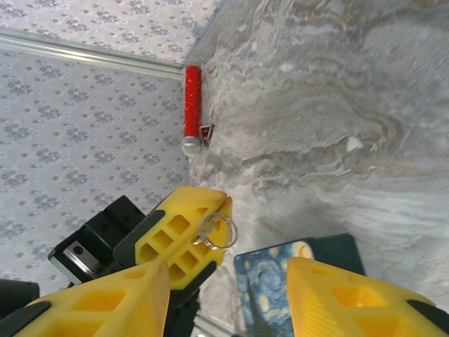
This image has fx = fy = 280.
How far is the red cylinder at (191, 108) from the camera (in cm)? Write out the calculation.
Real size ≈ 18.2 cm
Opposite edges: (191, 136), (193, 66)
Apparent size = √((193 − 191)² + (136 − 66)²) = 70 px
Depth = focal length × real size ÷ apparent size = 280 × 18.2 ÷ 70 = 72.8 cm
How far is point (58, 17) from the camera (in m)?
0.642
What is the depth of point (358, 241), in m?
0.325
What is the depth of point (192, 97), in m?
0.690
